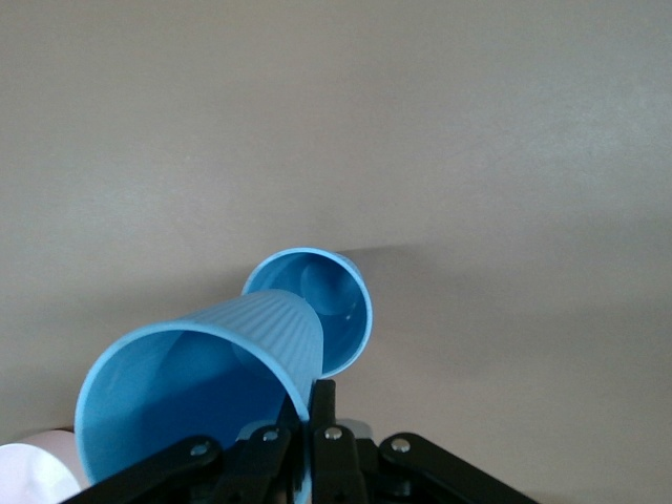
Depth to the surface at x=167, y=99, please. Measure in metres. 0.353 metres, roughly.
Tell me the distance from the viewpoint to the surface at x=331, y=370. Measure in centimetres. Estimated at 26.8 centimetres.
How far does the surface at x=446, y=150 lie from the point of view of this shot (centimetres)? 32.8 centimetres, roughly.
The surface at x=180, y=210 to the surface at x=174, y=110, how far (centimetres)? Around 8.7 centimetres, point to point.
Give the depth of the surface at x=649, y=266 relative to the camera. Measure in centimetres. 31.6 centimetres or so.
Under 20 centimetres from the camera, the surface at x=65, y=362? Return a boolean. False
